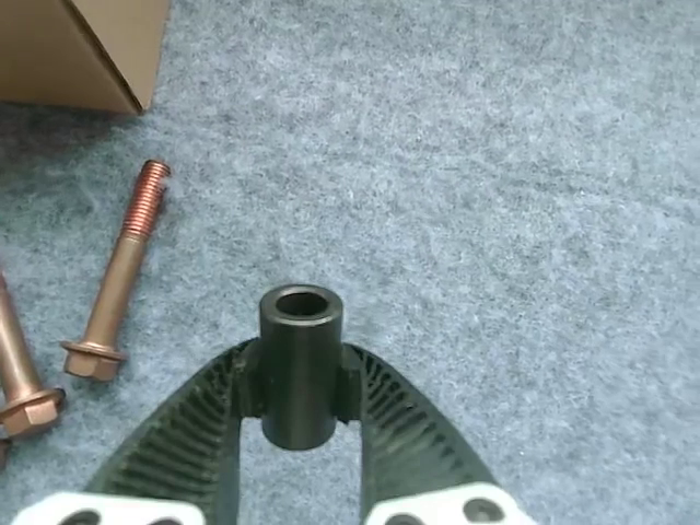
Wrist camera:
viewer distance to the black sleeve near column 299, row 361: 10.6 cm
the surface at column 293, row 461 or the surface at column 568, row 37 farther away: The surface at column 568, row 37
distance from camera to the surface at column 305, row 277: 17.3 cm
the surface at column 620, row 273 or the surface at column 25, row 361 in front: The surface at column 25, row 361
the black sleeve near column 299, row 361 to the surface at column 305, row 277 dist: 6.9 cm
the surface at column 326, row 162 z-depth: 18.3 cm
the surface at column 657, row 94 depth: 19.8 cm
